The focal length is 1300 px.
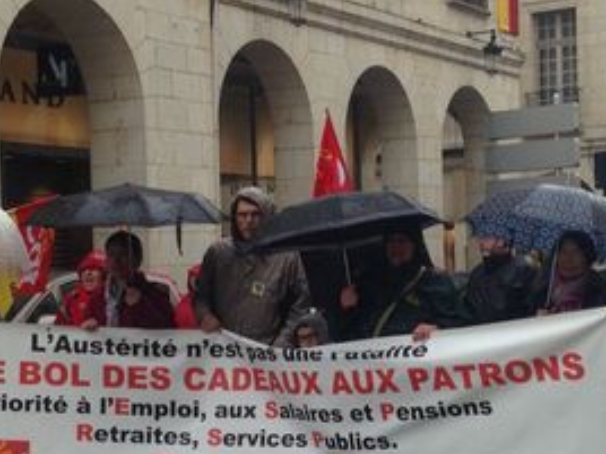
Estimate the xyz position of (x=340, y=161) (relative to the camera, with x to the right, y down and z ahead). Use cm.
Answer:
(31, -54, 1082)

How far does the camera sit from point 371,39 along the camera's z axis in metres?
19.9

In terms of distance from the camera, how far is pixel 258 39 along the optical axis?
1758cm

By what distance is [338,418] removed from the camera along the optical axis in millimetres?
6451

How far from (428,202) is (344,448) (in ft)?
48.8

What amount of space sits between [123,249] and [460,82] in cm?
1552

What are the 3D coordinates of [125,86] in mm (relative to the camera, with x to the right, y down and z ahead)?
(-2119, -1678, 15735)

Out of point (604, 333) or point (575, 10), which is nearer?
point (604, 333)

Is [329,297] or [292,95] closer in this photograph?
[329,297]

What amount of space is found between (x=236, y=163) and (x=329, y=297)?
13771mm

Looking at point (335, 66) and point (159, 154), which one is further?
point (335, 66)

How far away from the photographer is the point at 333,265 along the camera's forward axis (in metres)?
7.39

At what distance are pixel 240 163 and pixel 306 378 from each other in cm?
1483

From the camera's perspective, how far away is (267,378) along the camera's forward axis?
6627 mm

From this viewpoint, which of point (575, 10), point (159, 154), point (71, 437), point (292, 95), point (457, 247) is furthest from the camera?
point (575, 10)

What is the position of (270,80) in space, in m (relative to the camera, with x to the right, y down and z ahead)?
(-0.47, -2.10, 18.68)

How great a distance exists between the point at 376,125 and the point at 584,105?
11105 mm

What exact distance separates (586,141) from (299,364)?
25.4 metres

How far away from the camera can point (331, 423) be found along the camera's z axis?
6.47 m

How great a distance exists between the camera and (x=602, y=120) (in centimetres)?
3090

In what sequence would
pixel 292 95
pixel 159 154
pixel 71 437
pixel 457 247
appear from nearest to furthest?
pixel 71 437 < pixel 159 154 < pixel 292 95 < pixel 457 247

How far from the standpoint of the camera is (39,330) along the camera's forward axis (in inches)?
270

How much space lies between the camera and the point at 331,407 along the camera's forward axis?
6.46m
